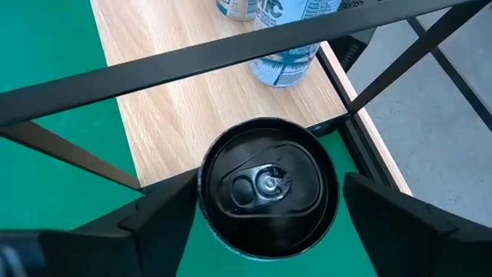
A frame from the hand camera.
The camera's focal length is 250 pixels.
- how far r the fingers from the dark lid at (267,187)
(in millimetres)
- 10 mm
